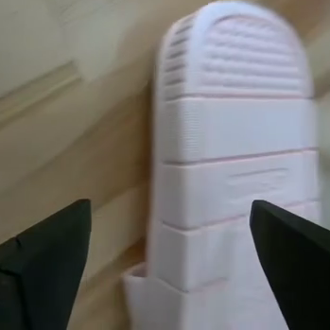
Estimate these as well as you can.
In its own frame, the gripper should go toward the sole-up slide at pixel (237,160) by 1.1 inches right and 0.4 inches up.
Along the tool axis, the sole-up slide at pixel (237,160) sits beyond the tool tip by 1.2 inches.
